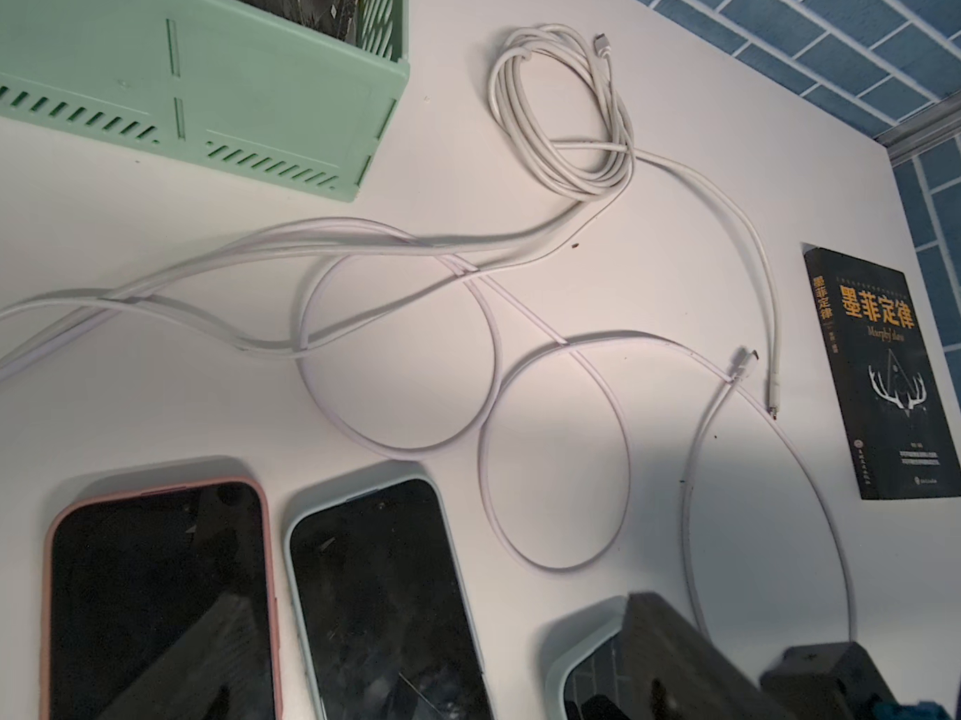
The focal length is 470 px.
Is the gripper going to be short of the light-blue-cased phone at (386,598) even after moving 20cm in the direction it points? no
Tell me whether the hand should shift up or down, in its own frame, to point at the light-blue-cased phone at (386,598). Move down.
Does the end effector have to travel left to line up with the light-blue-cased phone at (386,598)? yes
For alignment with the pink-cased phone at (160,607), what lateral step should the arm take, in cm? Maybe 10.2cm to the left.
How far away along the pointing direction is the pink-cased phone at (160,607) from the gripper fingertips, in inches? Estimated 1.8in.
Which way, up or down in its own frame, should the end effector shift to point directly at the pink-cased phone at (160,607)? It's down.
